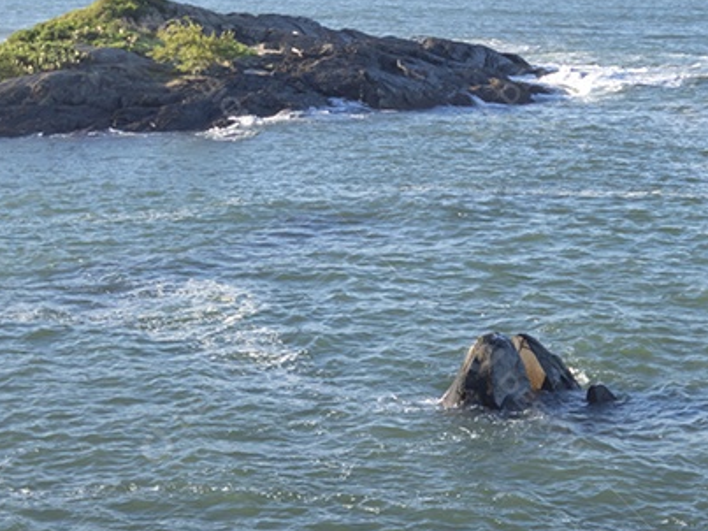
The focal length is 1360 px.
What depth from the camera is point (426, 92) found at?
7399 cm

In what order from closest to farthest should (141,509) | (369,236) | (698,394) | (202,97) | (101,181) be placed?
(141,509), (698,394), (369,236), (101,181), (202,97)

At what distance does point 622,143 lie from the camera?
2456 inches

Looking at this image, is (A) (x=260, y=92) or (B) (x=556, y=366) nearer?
(B) (x=556, y=366)

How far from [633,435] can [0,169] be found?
35135 mm

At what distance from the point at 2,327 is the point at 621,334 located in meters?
16.2

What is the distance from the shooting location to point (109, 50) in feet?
233

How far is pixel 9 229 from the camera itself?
4616 centimetres

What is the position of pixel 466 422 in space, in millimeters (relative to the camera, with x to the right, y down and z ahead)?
(2455, 3430, 29666)

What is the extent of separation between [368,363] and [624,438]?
23.8 feet

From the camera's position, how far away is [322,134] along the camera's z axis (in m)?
64.8

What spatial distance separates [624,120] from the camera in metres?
68.8

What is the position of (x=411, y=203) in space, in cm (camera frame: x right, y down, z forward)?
(216, -233, 5042)

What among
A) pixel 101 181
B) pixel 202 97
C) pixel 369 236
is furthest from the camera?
pixel 202 97

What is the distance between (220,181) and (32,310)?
696 inches

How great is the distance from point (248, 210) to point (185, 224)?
308cm

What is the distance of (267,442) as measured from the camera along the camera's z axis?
1133 inches

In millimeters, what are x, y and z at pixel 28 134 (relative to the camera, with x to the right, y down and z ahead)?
(-15422, -6219, 64314)

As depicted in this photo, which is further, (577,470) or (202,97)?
(202,97)

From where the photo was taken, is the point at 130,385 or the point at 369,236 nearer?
the point at 130,385

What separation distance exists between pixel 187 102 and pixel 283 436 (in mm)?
40520

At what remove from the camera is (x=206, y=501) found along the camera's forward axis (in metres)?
26.2

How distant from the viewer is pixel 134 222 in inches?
1859
